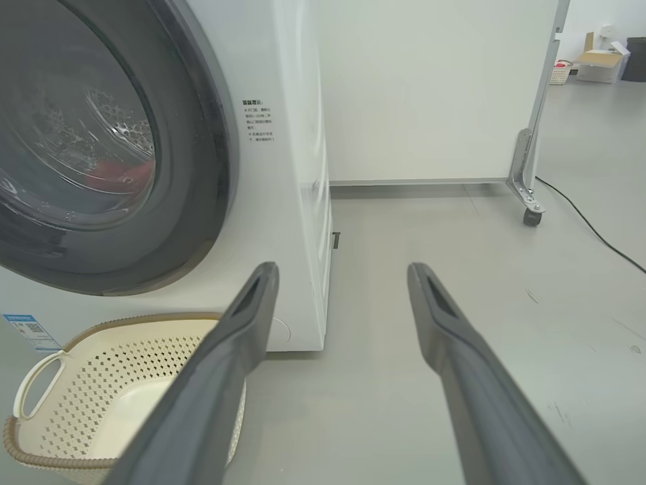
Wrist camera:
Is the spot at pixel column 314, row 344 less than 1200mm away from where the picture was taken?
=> Yes.
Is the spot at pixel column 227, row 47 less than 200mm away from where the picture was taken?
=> No.
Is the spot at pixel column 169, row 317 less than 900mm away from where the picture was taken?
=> Yes.
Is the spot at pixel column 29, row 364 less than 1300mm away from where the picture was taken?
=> Yes.
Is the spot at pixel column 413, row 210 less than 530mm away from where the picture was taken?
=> No.
